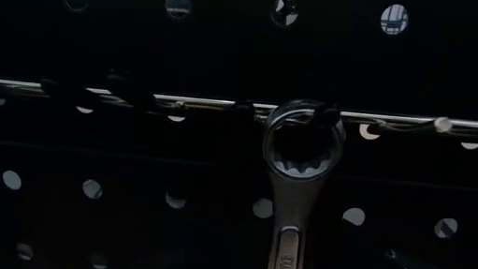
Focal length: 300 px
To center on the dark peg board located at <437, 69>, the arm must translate right.
